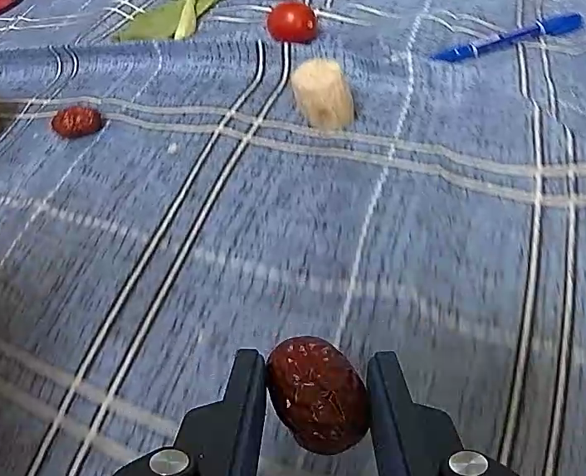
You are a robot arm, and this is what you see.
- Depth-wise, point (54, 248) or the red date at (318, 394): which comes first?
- The red date at (318, 394).
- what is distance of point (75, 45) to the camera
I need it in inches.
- Looks like 12.3 inches.
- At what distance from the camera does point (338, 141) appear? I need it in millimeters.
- Roughly 241 millimeters from the viewpoint.
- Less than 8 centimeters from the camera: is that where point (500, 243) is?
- no
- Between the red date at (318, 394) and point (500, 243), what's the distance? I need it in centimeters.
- approx 11.6 centimeters
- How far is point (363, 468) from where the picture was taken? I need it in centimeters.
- Looks like 14.2 centimeters.
